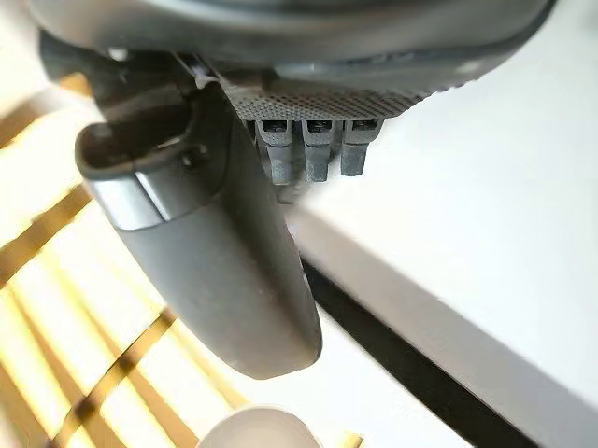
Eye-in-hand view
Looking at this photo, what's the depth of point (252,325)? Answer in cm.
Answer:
7.1 centimetres or so.
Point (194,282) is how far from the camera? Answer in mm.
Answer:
Approximately 60 millimetres.
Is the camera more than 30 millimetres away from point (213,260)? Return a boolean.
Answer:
True
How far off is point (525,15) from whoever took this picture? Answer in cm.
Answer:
Close to 4.6 centimetres.
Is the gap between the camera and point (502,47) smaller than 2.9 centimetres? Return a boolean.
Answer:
False
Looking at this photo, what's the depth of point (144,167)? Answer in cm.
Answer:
Approximately 4.6 centimetres.
